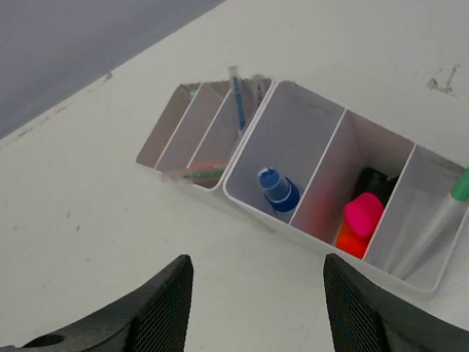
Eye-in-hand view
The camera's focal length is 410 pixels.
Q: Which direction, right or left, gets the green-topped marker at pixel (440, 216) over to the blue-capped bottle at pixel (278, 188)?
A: Left.
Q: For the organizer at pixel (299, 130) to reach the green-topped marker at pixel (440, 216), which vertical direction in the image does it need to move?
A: Down.
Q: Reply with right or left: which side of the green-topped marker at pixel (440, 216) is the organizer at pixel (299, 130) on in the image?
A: Left.
